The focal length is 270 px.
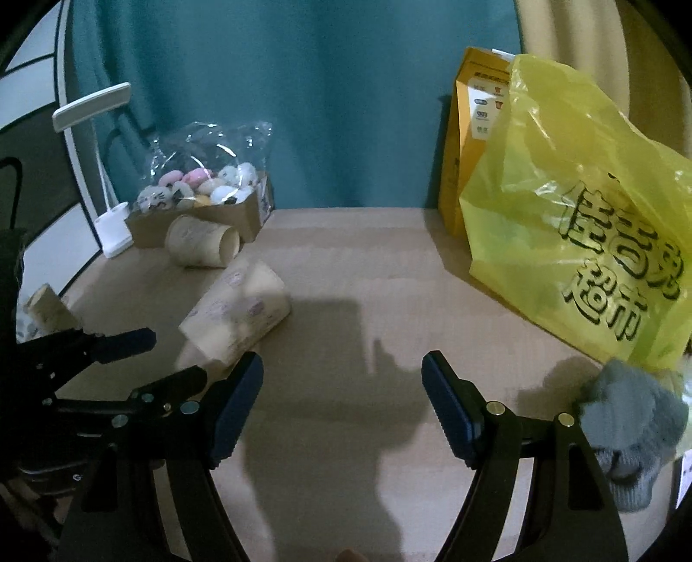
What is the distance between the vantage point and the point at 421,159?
0.36 metres

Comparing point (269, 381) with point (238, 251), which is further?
point (238, 251)

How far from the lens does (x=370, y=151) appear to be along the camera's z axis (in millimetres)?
368

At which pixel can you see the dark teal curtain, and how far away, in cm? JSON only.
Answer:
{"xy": [302, 87], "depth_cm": 31.9}

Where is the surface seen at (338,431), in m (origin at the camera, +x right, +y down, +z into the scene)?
(-0.003, 0.102, 0.163)

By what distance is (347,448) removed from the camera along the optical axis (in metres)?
0.15

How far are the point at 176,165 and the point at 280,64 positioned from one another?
228 mm

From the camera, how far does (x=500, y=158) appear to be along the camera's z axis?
19.5cm

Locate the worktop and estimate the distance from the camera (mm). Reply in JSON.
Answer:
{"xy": [346, 268], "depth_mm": 305}

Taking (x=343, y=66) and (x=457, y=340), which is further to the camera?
(x=343, y=66)

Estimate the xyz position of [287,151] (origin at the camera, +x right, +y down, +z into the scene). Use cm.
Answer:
(-9.2, -21.9, 39.6)

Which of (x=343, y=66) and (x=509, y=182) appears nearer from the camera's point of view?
(x=509, y=182)

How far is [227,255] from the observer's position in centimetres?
31.4

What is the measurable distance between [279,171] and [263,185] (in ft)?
0.17

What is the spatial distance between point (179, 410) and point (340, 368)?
5.86 inches

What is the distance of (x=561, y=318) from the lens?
0.604 feet

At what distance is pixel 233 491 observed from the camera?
126mm

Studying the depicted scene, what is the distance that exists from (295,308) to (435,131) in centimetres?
30.2

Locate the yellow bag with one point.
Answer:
(575, 241)

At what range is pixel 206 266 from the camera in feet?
1.02
